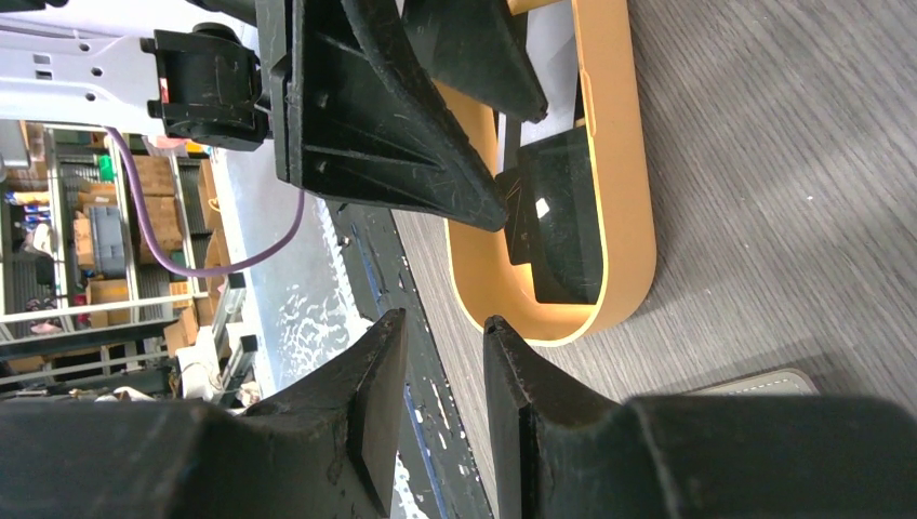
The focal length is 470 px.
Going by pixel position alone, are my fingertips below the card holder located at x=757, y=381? No.
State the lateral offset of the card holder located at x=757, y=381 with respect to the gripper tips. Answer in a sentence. Relative to the jaws, the side-to-side position of the card holder located at x=757, y=381 is 110 mm to the right.
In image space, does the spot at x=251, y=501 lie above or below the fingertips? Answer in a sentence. The spot at x=251, y=501 appears below the fingertips in the 2D image.
